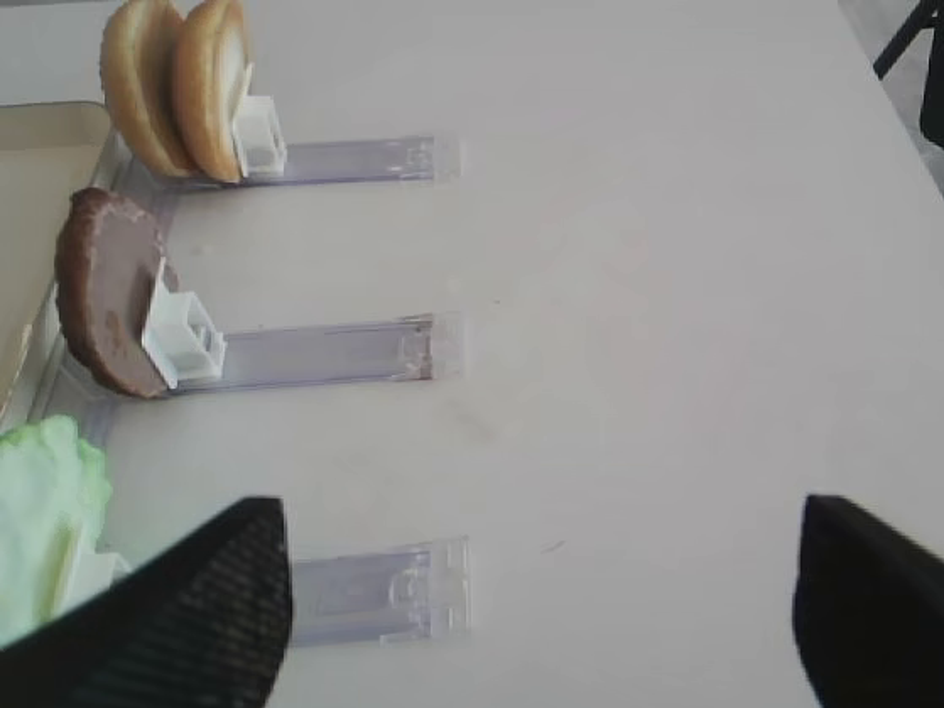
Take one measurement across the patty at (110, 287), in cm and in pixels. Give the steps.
True size ~ 7.5 cm
Opposite edges: (100, 188), (121, 392)
Size in the image = sqrt((121 - 100)**2 + (392 - 188)**2) = 205 px
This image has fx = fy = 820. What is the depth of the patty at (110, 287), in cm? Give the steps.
Depth = focal length * true size / size in the image = 820 * 7.5 / 205 = 30.0 cm
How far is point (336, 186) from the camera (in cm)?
44.4
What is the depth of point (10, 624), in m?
0.24
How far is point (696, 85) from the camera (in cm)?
51.1
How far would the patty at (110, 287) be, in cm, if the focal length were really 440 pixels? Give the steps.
Depth = focal length * true size / size in the image = 440 * 7.5 / 205 = 16.1 cm
